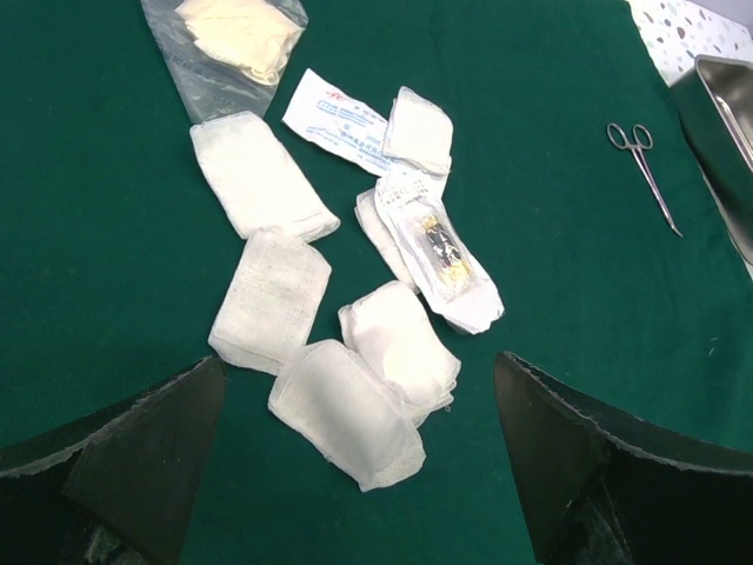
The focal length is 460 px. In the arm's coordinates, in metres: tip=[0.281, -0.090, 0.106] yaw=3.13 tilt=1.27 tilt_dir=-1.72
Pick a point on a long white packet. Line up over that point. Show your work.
Long white packet: at (455, 285)
Where the gripper would land: (293, 401)
Offset right in the picture ≈ 0.096 m
Offset up in the picture ≈ 0.076 m
Picture right, in the arm's axes = (cos(yaw), sin(yaw)) = (cos(3.13), sin(3.13)) = (-1.000, 0.012)
Picture up, in the arm's axes = (-sin(yaw), cos(yaw)) = (-0.012, -1.000)
Move = offset right × picture right + offset up × picture up = 0.096 × (-1.000, 0.012) + 0.076 × (-0.012, -1.000) = (-0.097, -0.075) m
New position = tip + move = (0.281, -0.090) + (-0.097, -0.075) = (0.184, -0.165) m
Distance to move = √((-0.097)² + (-0.075)²) = 0.123 m
Already lined up (within 0.02 m)? 0.123 ≥ 0.02, so no
